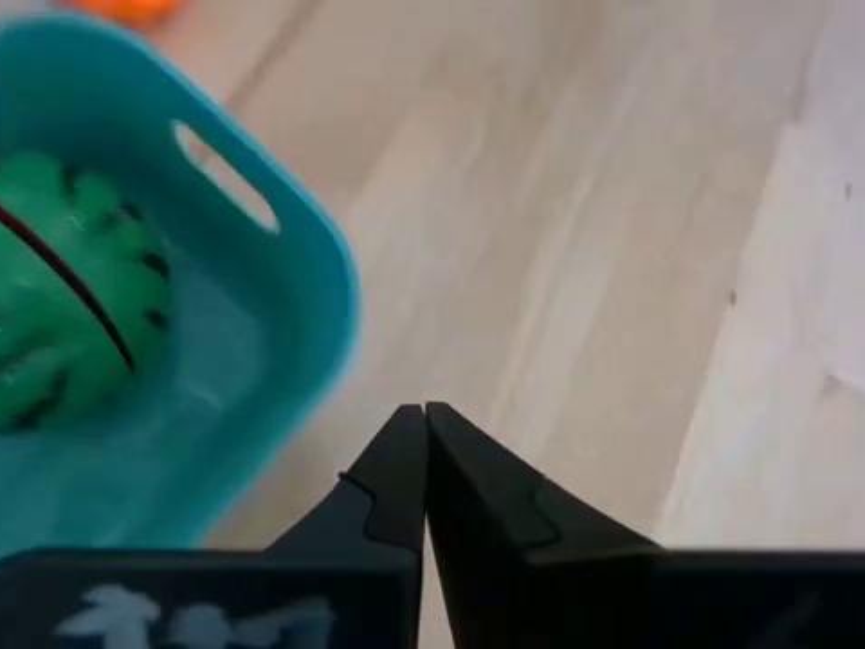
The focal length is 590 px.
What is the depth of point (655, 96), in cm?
22.6
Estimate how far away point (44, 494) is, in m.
0.151
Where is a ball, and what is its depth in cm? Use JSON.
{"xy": [11, 273], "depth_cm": 11.4}
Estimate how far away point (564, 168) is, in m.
0.210
